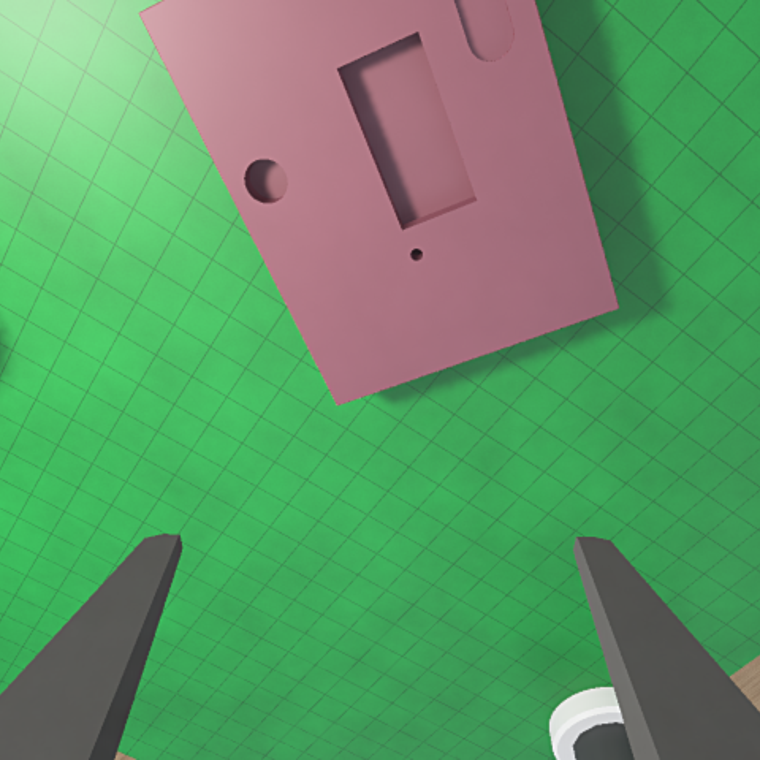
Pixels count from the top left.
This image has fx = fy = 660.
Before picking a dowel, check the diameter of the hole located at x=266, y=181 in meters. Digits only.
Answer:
0.021
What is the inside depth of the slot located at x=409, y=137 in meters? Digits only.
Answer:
0.012
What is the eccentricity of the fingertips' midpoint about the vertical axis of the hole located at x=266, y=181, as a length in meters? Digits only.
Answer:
0.072
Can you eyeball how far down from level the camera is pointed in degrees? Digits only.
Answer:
63
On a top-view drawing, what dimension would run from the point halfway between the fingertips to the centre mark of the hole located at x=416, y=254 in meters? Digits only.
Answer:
0.011
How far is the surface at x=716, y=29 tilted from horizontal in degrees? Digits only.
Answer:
0
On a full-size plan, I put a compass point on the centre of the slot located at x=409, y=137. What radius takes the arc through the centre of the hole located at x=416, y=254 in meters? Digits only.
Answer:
0.056
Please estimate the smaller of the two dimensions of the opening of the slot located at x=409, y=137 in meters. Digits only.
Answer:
0.039
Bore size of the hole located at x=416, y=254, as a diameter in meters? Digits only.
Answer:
0.006
